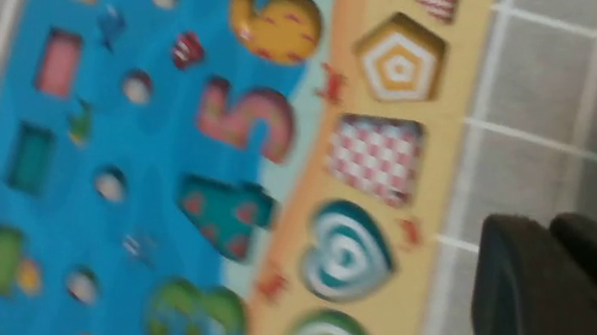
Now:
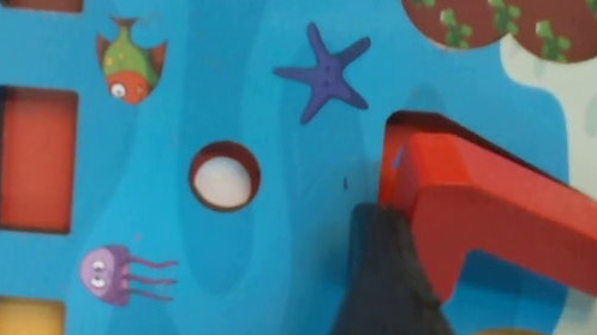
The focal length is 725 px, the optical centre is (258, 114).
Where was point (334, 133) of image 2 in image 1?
out of view
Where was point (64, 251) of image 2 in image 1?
out of view
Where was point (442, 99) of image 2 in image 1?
out of view
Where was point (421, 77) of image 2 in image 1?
out of view
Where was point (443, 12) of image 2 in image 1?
out of view
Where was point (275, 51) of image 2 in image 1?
out of view
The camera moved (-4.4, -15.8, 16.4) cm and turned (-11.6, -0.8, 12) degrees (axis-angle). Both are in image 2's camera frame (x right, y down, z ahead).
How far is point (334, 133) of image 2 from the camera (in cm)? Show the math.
Same point in image 1: out of view, so can't triangulate
Depth by eye: about 13.3 cm
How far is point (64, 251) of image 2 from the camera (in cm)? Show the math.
Same point in image 1: out of view, so can't triangulate
Depth by eye: about 13.6 cm
